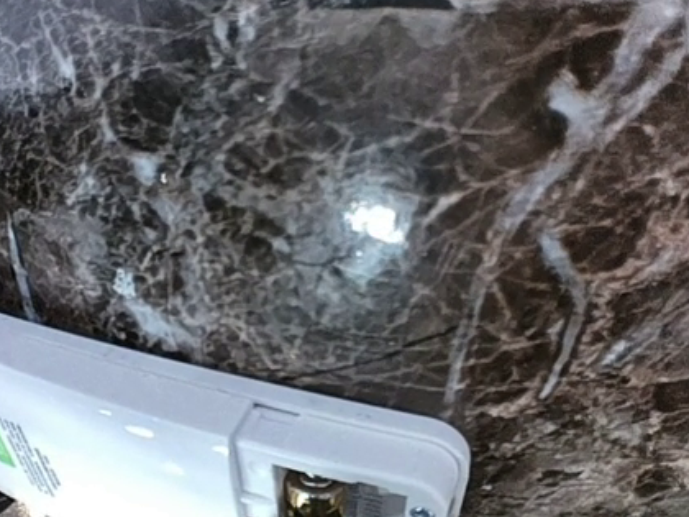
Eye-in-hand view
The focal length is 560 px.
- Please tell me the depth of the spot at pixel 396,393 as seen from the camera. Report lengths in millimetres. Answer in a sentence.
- The camera is separated from the spot at pixel 396,393 by 86 millimetres.
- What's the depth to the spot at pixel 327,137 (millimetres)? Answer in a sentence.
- From the lens, the spot at pixel 327,137 is about 70 millimetres away.
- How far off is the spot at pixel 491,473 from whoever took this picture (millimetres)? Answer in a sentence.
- From the viewpoint of this photo, the spot at pixel 491,473 is 87 millimetres away.
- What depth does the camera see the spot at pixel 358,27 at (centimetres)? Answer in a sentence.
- The spot at pixel 358,27 appears at a camera distance of 6.2 centimetres.
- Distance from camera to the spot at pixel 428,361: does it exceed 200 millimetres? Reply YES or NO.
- NO
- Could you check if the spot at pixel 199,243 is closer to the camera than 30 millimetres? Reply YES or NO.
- NO
